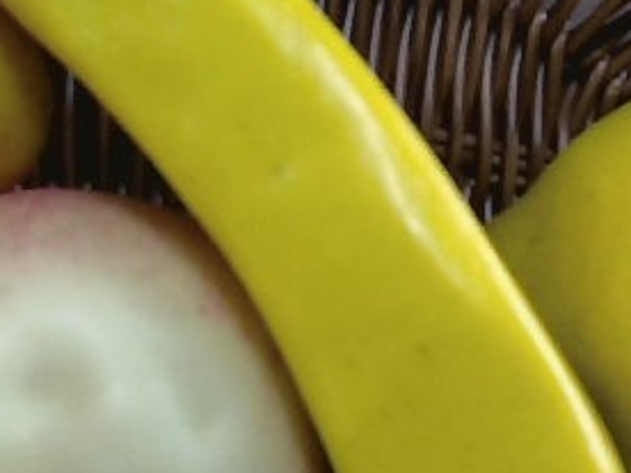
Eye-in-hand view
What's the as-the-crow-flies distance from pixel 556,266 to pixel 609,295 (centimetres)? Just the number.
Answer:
1.1
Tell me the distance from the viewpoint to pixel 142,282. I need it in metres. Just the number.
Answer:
0.127
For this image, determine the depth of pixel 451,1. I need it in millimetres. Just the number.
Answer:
191
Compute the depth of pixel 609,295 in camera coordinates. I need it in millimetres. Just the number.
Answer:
145
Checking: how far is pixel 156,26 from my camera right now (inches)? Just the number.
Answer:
4.9
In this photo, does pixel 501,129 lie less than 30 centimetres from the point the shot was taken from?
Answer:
Yes.
